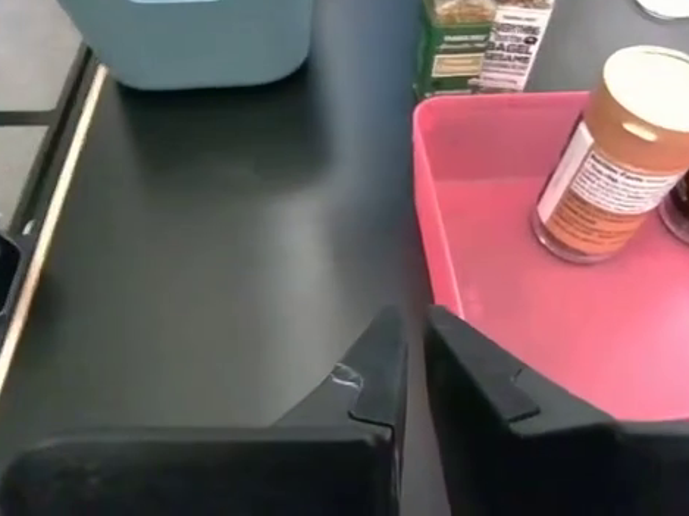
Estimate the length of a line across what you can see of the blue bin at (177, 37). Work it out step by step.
Physical size ≈ 14.9 cm
Edges: (84, 38), (309, 38)
Size in the image = 309 - 84 = 225 px
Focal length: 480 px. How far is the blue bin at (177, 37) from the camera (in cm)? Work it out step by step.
Depth = focal length × physical size / size in the image = 480 × 14.9 / 225 = 31.8 cm
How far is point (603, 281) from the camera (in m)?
0.29
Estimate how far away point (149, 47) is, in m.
0.32
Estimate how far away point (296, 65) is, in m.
0.37
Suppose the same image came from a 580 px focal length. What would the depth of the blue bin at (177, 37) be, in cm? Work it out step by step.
Depth = focal length × physical size / size in the image = 580 × 14.9 / 225 = 38.4 cm
